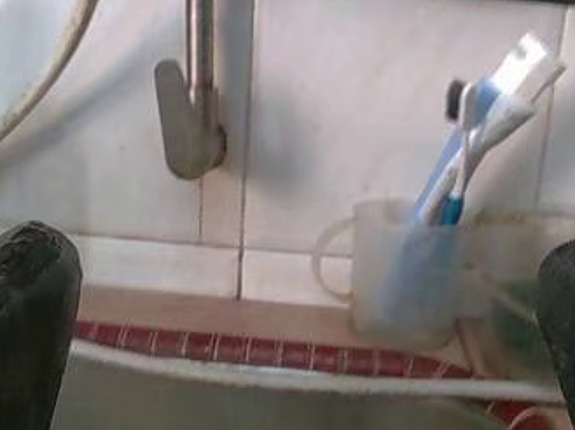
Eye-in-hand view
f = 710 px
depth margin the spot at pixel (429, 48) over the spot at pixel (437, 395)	0.061 meters
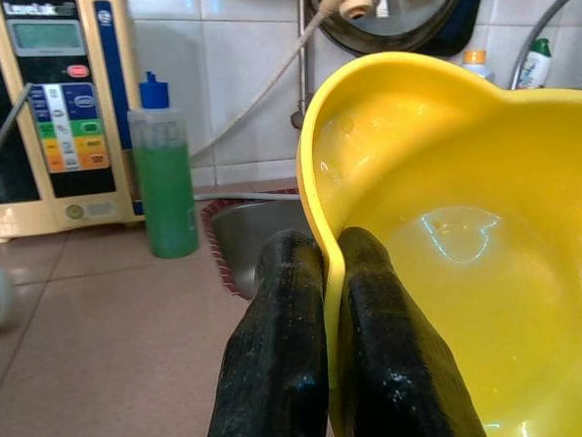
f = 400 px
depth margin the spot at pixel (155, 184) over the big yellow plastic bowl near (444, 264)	0.301 meters
